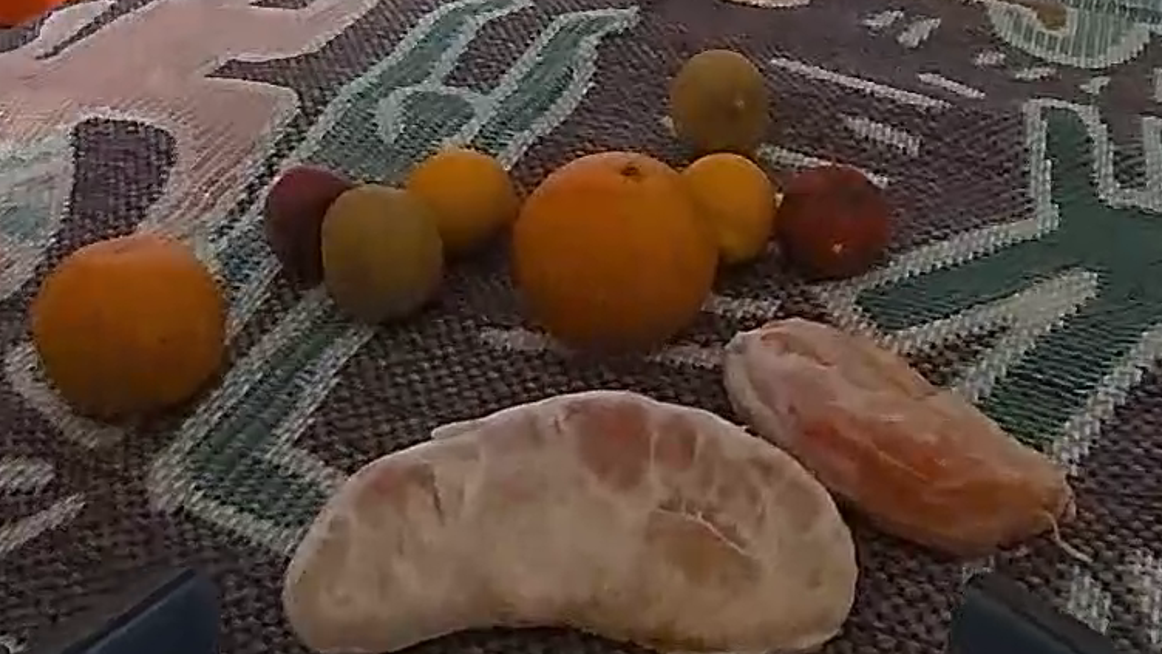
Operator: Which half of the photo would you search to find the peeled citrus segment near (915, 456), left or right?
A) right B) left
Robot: A
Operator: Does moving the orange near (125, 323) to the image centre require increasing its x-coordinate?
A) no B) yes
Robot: B
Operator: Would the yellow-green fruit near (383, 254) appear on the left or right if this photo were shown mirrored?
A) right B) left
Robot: A
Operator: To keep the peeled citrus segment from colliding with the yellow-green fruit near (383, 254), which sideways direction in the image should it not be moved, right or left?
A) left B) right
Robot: A
